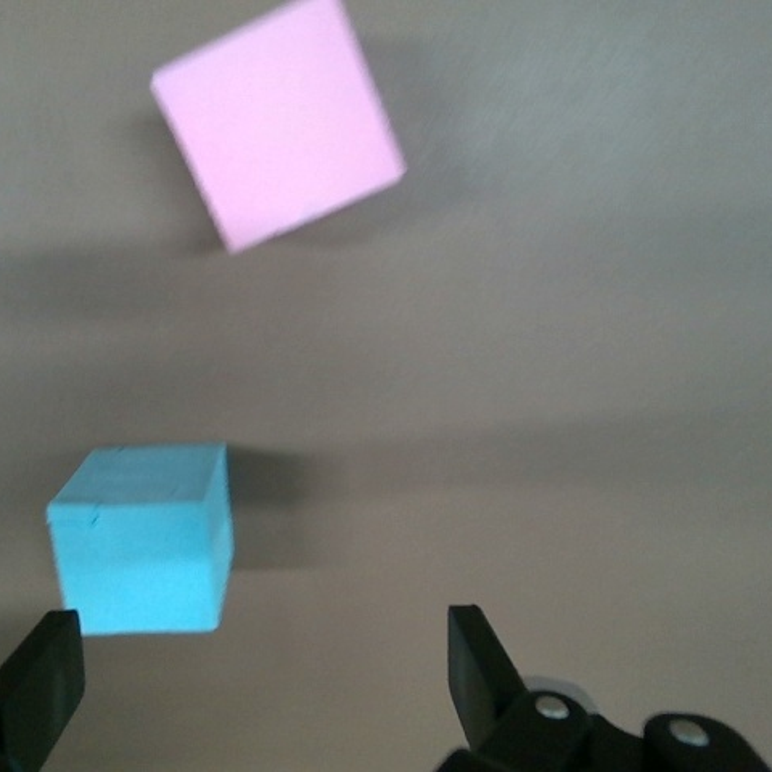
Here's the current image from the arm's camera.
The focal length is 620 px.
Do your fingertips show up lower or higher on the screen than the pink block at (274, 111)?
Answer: In the picture, the fingertips appear lower than the pink block at (274, 111).
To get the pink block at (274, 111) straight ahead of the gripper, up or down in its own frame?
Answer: Move up.
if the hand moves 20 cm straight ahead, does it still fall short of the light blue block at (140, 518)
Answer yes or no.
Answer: no
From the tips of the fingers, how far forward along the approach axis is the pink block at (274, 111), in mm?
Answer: That'd be 41 mm.
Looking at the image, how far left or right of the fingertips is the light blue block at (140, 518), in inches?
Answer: About 2.0 in to the left.
